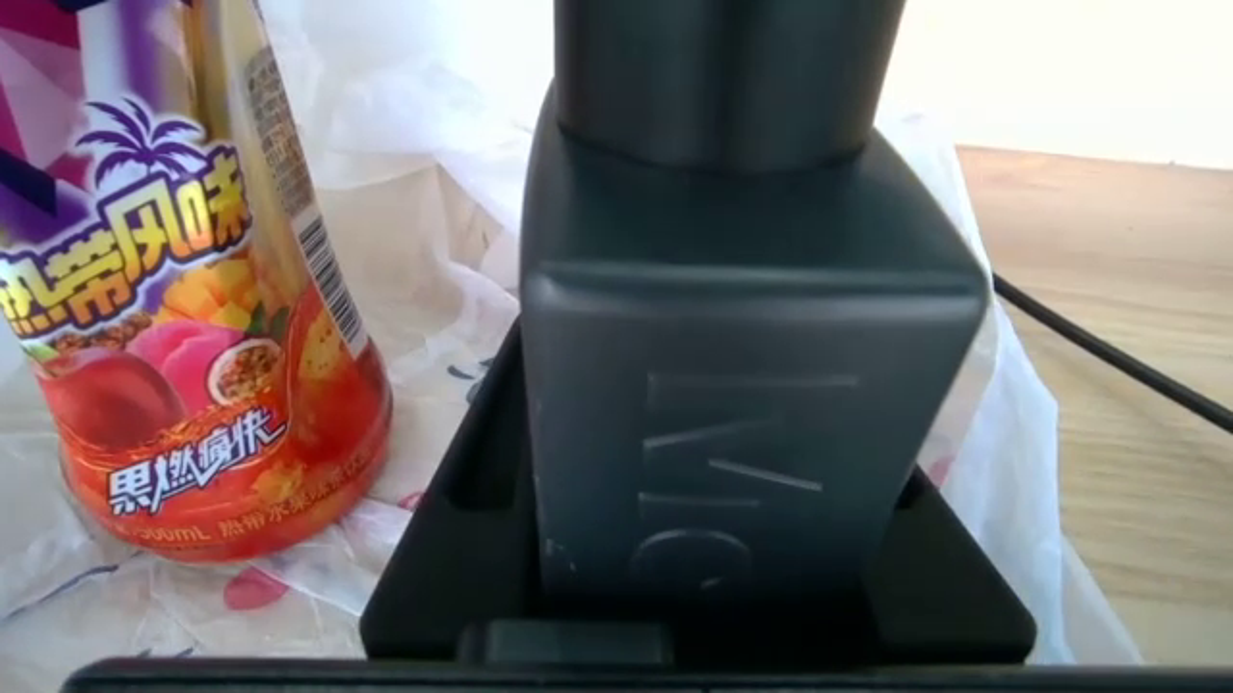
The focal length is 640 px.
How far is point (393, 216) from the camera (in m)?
0.205
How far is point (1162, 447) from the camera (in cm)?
18.1
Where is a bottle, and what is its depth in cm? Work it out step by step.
Pixel: (756, 287)
Edge pixels: (523, 308), (983, 308)
Size in the image = 983 − 523 = 460 px
Actual size ≈ 3.6 cm
Distance from the camera = focal length × actual size ÷ size in the image = 640 × 3.6 ÷ 460 = 5.0 cm
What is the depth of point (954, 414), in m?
0.128
